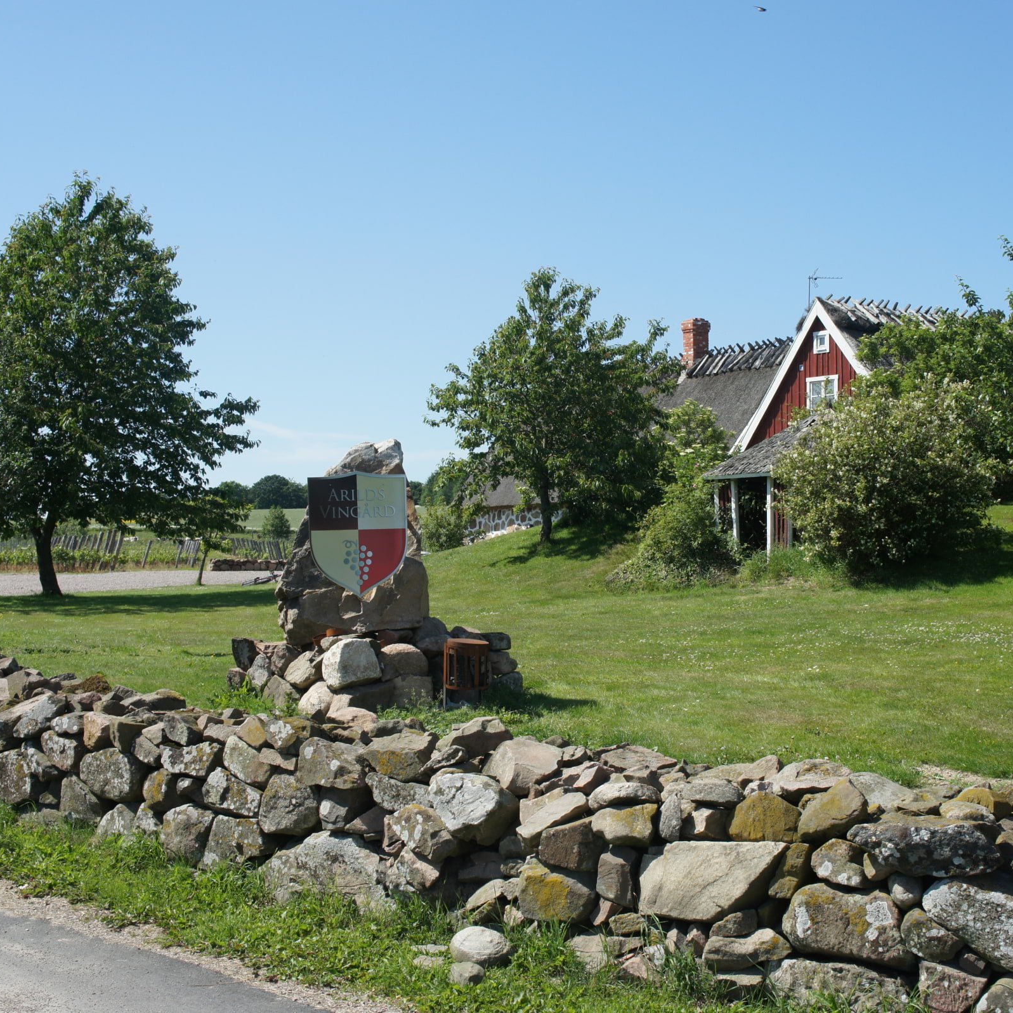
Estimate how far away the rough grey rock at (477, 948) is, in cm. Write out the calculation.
Endpoints: (449, 942), (514, 951)
Actual size ≈ 32.7 cm
Size in pixels = √((514 - 449)² + (951 - 942)²) = 66 px
Focal length ≈ 1070 px
Depth = focal length · actual size / size in pixels = 1070 · 32.7 / 66 = 530.1 cm
